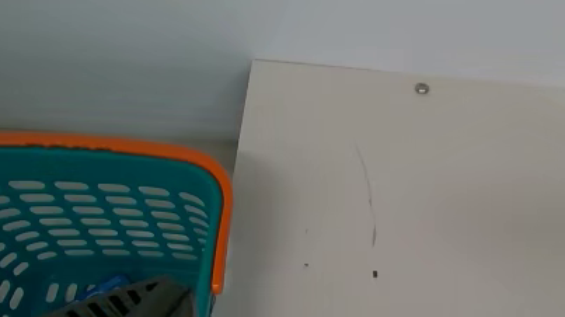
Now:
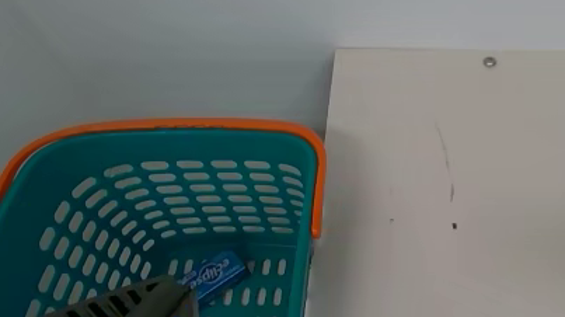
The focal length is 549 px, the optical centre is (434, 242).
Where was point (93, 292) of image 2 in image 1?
out of view
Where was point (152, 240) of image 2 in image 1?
[25, 263]
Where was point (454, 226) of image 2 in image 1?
[375, 274]
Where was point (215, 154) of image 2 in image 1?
[103, 177]
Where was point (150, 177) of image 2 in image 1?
[22, 197]
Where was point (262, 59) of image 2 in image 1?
[167, 64]
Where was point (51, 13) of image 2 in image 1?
out of view
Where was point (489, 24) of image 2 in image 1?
[423, 49]
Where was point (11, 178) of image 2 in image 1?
out of view
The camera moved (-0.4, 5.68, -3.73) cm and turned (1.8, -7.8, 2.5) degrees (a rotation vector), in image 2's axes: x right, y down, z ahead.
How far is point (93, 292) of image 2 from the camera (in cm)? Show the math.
Match in image 1: out of view, so can't triangulate
Depth by eye ≈ 53.1 cm
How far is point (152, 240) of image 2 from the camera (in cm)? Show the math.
Match in image 1: (25, 263)
Lens distortion: too large to triangulate
Depth by eye ≈ 62.0 cm
